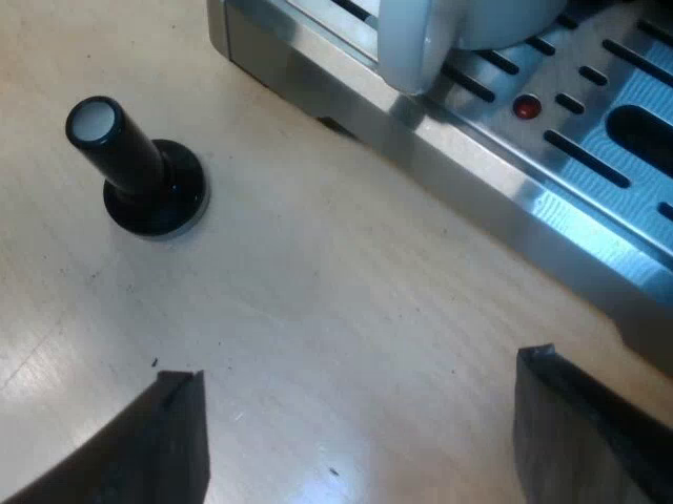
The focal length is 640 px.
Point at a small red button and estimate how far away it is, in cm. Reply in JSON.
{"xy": [526, 106], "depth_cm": 25.7}
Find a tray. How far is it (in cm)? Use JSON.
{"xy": [547, 200], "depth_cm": 24.7}
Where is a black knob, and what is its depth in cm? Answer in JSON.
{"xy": [131, 168], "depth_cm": 27.9}
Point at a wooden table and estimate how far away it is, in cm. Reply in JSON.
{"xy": [315, 315], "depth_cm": 29.6}
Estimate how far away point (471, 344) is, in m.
0.284
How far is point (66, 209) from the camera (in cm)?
32.7
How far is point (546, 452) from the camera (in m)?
0.105
